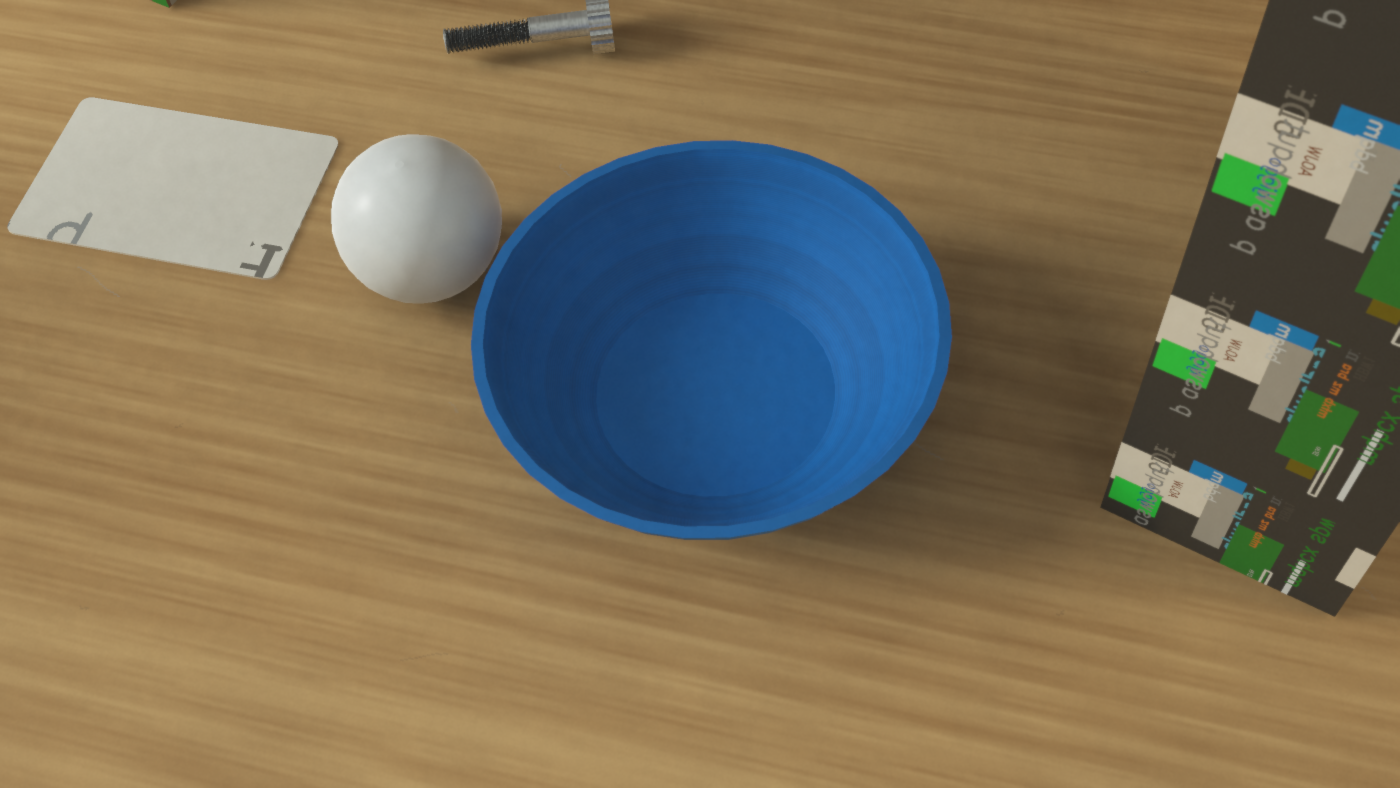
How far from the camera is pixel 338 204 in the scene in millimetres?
424

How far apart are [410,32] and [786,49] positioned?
11.9cm

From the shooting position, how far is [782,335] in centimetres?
43.3

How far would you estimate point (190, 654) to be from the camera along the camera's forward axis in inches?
15.64

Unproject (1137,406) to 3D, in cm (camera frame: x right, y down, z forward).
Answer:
(9.9, 0.3, 36.2)

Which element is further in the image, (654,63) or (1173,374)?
(654,63)

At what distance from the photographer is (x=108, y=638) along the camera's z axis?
40.1 centimetres

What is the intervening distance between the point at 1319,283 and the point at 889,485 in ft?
0.450

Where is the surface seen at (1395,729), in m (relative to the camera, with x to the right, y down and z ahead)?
(0.161, 0.077, 0.371)

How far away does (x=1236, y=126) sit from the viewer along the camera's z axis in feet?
0.924

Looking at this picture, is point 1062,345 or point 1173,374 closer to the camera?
point 1173,374

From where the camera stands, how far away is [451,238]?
419mm

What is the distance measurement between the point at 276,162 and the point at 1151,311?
25.7 centimetres

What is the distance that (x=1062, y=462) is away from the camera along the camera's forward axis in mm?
412

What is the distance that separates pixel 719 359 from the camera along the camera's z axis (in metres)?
0.430

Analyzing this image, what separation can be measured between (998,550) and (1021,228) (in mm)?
102

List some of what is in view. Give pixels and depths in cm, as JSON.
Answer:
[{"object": "card", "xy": [176, 187], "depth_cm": 47.7}, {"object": "bowl", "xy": [711, 339], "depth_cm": 43.4}]

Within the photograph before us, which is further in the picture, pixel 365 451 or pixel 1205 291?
pixel 365 451
